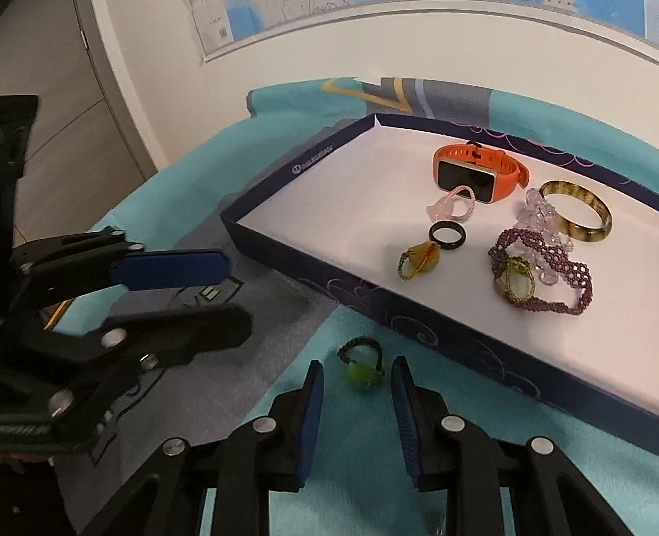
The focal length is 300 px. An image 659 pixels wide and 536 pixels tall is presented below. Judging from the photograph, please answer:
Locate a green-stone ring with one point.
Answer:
[361, 370]

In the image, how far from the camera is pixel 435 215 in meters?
0.179

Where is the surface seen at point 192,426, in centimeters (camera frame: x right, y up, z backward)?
(-7.0, -7.6, -12.3)

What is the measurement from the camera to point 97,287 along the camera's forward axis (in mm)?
119

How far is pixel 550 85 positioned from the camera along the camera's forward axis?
0.200 metres

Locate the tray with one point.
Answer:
(277, 178)

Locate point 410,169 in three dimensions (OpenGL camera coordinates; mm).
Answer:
(64, 81, -229)

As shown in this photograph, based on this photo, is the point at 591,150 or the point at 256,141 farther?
the point at 256,141

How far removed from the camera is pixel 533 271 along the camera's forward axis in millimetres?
135

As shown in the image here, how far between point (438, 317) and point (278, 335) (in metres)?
0.083

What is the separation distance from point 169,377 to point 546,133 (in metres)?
0.373

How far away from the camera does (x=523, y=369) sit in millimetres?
87

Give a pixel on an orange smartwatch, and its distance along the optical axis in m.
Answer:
[481, 172], 0.168 m

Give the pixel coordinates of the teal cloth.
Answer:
(353, 520)

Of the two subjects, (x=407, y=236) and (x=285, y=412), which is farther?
(x=407, y=236)

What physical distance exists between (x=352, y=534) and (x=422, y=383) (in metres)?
0.070

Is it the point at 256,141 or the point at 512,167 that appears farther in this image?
the point at 256,141

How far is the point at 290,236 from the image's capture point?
0.654 feet

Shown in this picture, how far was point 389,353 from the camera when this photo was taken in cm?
12.8

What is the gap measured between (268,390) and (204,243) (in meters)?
0.141

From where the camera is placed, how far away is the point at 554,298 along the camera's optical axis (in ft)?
0.400
